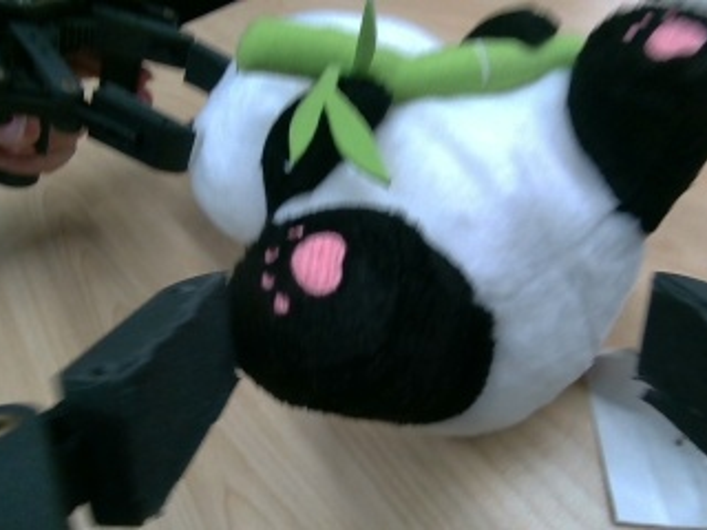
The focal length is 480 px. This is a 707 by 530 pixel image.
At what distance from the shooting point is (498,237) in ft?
0.431

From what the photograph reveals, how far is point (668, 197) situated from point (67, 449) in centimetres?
16.2

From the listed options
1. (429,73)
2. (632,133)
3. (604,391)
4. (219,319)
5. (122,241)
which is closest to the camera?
(219,319)

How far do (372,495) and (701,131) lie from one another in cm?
16.3

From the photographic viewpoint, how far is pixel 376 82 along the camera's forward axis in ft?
0.490

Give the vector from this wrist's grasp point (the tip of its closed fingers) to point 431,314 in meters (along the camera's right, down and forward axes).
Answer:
(-0.002, 0.005, -0.006)

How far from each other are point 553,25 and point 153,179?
274mm

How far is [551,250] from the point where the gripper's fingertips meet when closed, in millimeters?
48

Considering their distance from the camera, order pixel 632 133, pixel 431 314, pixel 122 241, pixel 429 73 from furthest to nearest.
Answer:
pixel 122 241
pixel 429 73
pixel 632 133
pixel 431 314

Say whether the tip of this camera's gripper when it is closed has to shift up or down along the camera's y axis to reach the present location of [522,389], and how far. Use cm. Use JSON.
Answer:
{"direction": "down", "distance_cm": 3.2}

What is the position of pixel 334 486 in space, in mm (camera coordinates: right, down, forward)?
(-7, 85, 185)

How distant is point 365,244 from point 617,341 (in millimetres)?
152

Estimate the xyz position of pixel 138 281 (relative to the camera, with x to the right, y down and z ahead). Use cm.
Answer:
(-11.9, 0.9, 27.9)

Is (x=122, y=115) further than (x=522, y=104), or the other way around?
(x=122, y=115)

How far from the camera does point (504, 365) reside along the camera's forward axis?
0.137m

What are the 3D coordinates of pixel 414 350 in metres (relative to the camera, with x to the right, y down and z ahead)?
(0.013, 0.018, 0.102)

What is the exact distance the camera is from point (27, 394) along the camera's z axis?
0.244m

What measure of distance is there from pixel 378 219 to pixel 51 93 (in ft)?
0.518

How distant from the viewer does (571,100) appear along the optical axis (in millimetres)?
142

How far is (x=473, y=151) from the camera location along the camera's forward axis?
0.139 m

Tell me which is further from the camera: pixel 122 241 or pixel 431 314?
pixel 122 241

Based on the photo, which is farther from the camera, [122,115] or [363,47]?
[122,115]

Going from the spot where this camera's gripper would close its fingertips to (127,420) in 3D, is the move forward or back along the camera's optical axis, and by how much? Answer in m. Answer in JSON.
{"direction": "back", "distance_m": 0.051}

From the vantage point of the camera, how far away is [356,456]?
0.191 meters

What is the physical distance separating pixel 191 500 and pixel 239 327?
139mm

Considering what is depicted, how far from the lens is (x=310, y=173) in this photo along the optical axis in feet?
0.456

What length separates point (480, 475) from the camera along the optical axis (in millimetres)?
175
